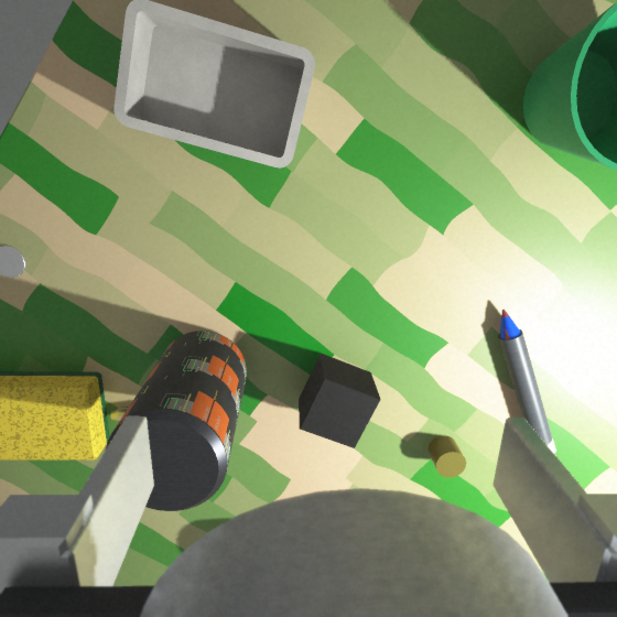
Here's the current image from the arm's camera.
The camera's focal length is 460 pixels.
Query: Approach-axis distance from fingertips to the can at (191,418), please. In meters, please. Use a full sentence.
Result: Depth-wise, along the approach, the can at (191,418) lies in front of the fingers by 0.104 m.
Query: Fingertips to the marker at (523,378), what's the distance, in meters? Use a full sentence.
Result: The distance from the fingertips to the marker at (523,378) is 0.280 m.
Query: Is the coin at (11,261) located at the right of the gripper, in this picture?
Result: no
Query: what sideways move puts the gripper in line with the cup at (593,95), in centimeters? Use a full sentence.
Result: I need to move sideways to line up with the cup at (593,95), and the move is 19.1 cm to the right.
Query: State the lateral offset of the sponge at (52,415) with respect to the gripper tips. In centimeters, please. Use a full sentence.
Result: The side offset from the fingertips to the sponge at (52,415) works out to 19.0 cm to the left.
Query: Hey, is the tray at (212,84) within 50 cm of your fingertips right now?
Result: yes
